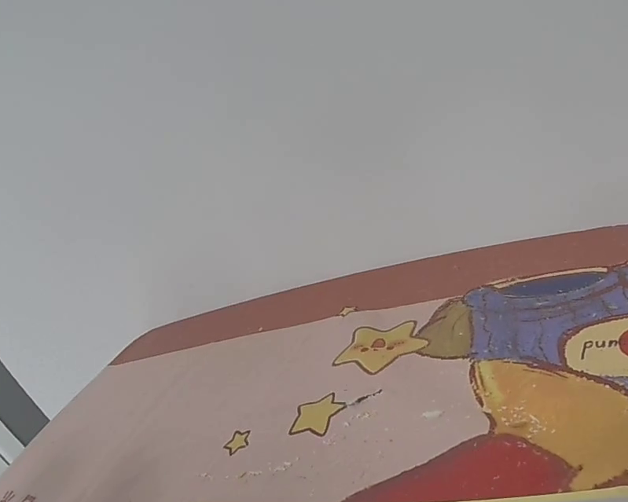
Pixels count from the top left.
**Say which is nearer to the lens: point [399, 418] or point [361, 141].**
point [399, 418]

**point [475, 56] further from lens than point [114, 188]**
no

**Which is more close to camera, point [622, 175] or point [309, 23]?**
point [622, 175]

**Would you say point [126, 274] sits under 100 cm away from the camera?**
yes

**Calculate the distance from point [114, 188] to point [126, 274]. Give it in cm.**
13.2

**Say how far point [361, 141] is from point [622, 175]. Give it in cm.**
22.6

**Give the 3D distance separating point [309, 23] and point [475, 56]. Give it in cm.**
14.6

